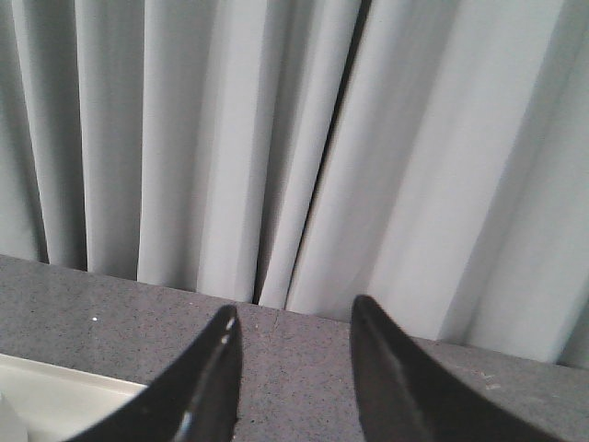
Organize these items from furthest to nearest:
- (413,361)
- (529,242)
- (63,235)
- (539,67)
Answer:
(63,235)
(529,242)
(539,67)
(413,361)

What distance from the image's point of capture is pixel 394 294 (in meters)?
0.707

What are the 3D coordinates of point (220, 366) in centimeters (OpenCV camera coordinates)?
(-1.3, 2.8, 8.3)

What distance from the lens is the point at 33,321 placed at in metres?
0.604

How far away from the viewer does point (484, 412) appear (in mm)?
65

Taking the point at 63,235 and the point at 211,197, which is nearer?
the point at 211,197

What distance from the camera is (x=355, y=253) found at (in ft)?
2.241

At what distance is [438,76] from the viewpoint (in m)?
0.585

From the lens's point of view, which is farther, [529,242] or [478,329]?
[478,329]

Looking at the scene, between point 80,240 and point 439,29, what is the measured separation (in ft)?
2.045

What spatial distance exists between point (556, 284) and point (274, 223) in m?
0.410

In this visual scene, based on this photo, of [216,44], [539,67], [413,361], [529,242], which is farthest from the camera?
[529,242]

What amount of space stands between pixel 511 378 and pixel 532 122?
35.2cm

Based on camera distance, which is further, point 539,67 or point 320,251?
point 320,251

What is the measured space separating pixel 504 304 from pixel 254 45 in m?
0.525

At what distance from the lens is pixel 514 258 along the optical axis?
0.669 metres

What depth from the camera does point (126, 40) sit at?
0.602m

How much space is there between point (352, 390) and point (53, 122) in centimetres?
54.9

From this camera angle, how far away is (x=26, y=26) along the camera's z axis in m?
0.579

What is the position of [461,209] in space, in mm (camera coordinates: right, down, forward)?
(229, -1, 615)

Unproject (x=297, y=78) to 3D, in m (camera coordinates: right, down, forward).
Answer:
(0.008, -0.170, 0.588)

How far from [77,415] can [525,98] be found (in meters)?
0.613

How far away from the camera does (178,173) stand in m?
0.660
